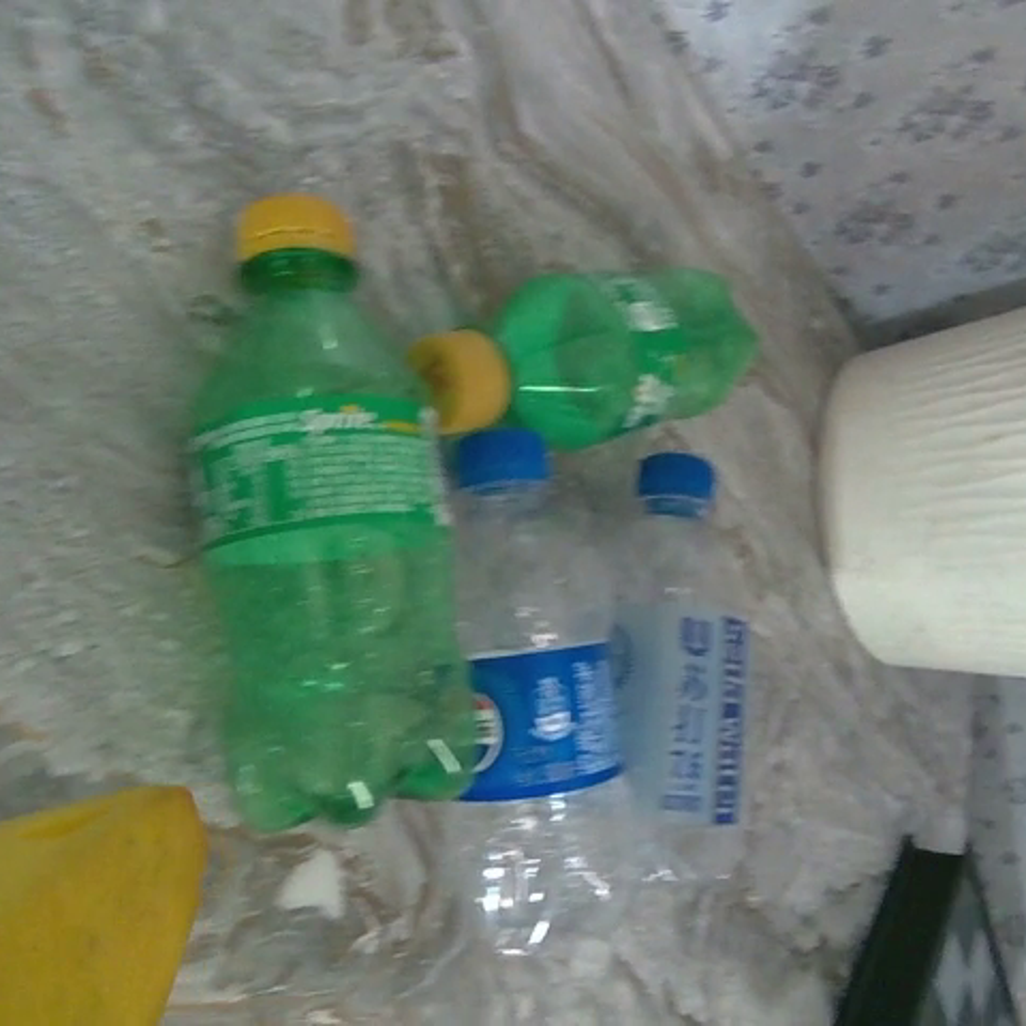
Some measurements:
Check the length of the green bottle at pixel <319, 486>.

15.9 centimeters.

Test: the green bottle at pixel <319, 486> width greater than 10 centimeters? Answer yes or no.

No.

